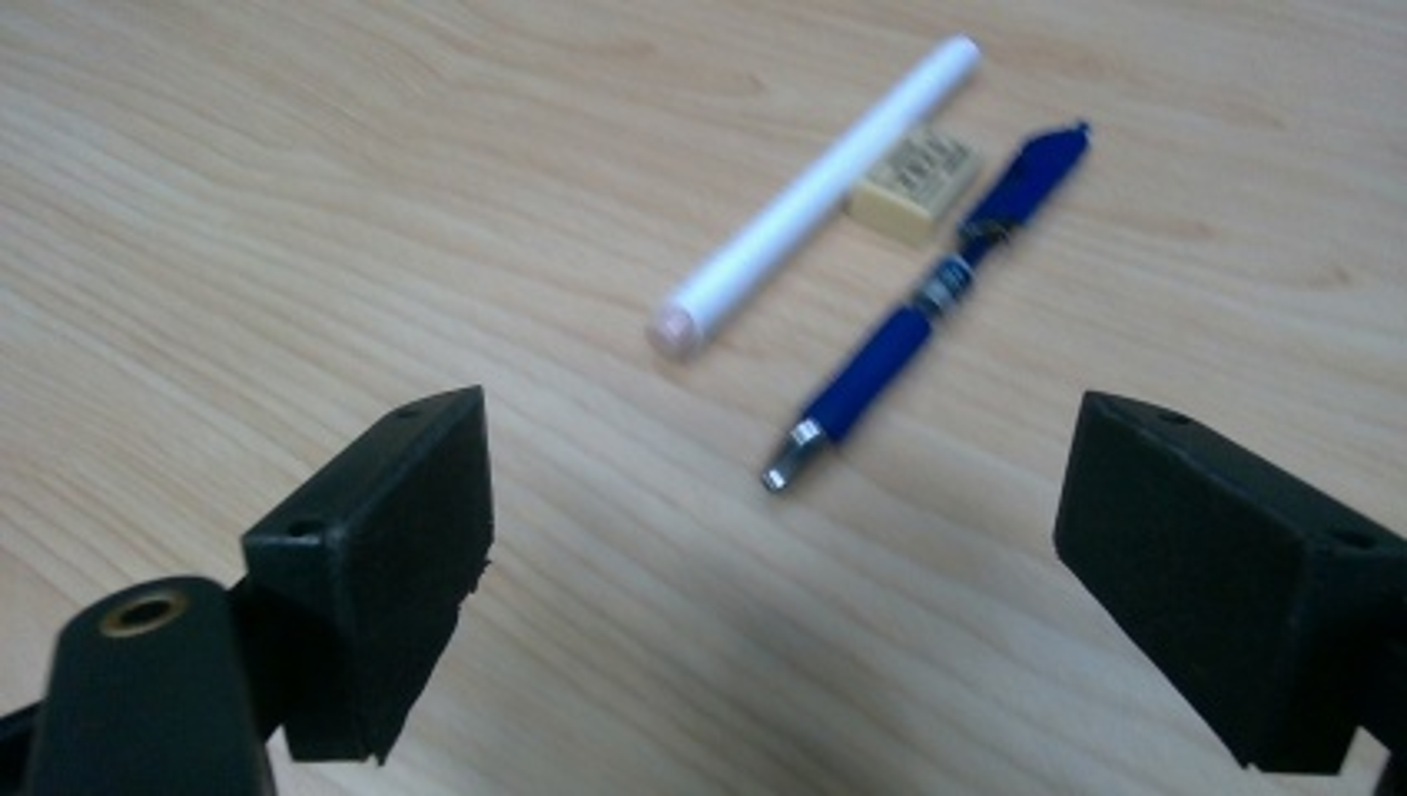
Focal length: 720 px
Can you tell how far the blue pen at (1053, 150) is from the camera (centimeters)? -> 19.6 centimeters
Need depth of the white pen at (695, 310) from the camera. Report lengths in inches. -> 6.5 inches
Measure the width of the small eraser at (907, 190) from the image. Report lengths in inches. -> 0.8 inches
